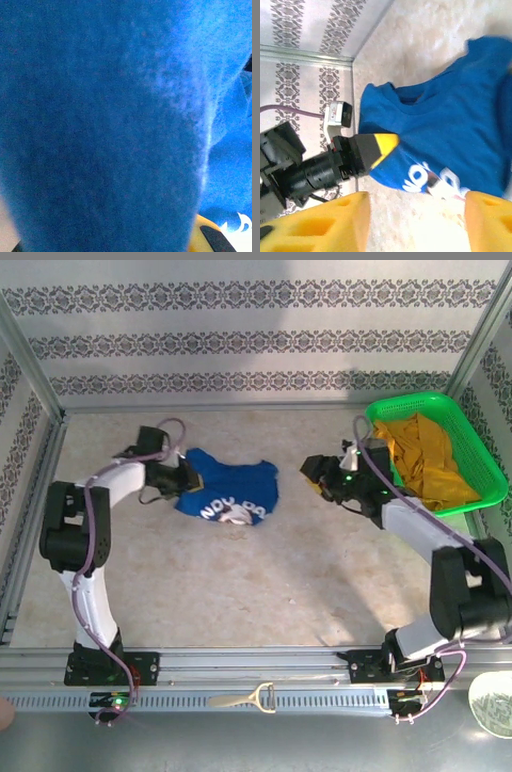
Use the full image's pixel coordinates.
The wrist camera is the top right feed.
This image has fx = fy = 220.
* **the t-shirt at (x=455, y=133) offset left or right:** 0.043 m to the right
* **TCP to the t-shirt at (x=455, y=133) along tool axis:** 0.142 m
